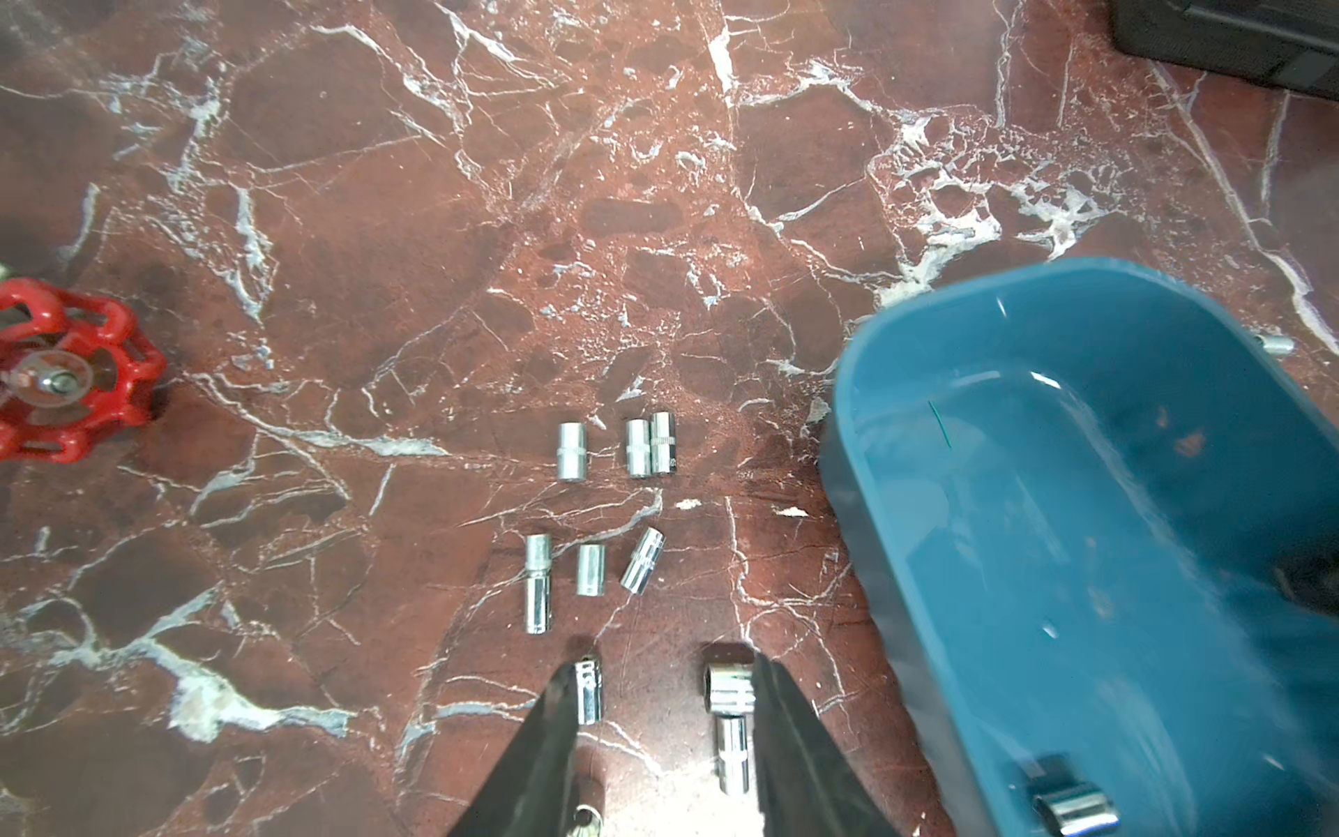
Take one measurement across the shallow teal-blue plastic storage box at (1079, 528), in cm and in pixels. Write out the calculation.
Real size ≈ 19.7 cm
Endpoints: (1079, 259), (1079, 773)
Size in pixels = 773 - 259 = 514 px
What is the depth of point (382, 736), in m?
0.184
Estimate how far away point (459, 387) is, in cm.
21.8
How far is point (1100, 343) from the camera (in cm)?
21.1
